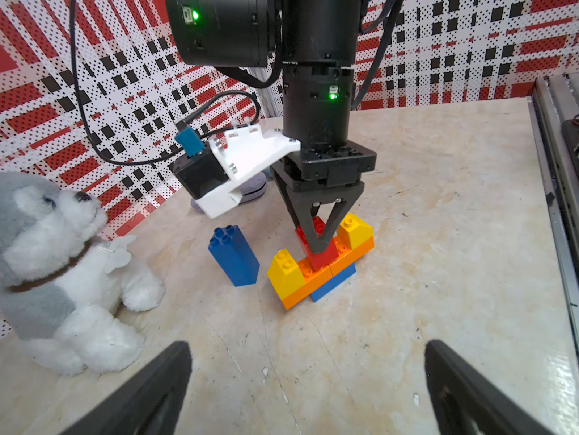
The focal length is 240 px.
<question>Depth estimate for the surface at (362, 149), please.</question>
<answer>20.0 centimeters.</answer>
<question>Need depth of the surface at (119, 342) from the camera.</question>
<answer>30.5 centimeters.</answer>
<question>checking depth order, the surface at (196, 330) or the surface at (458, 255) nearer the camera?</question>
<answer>The surface at (458, 255).</answer>
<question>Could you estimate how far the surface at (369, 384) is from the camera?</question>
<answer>21.6 centimeters.</answer>
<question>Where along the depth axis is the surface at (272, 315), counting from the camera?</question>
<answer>29.8 centimeters.</answer>
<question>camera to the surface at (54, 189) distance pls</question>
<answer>28.4 centimeters.</answer>
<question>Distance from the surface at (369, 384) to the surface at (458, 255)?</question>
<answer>17.1 centimeters.</answer>
